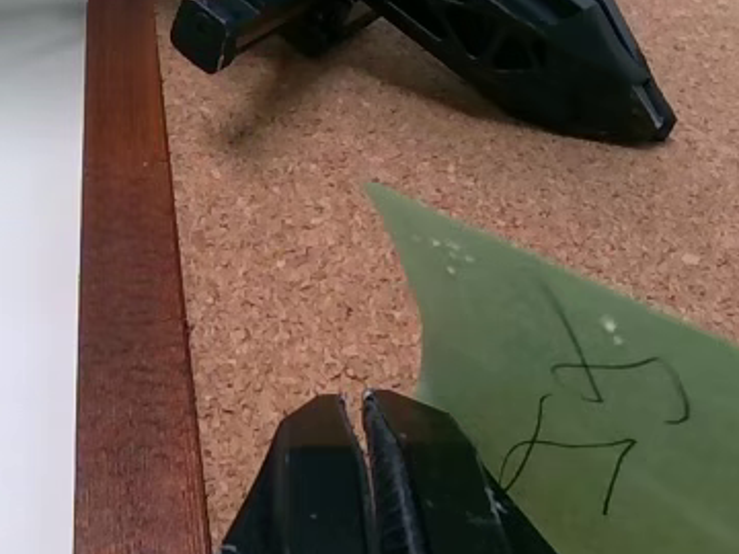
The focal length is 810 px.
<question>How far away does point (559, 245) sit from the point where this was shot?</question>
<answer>~16.1 cm</answer>
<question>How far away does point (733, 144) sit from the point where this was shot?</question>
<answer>~19.5 cm</answer>
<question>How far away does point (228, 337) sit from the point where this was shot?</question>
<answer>~13.1 cm</answer>
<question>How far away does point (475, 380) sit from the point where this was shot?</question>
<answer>~8.6 cm</answer>
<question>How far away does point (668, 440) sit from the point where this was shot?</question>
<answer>~7.4 cm</answer>
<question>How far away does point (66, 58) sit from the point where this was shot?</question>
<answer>~20.9 cm</answer>
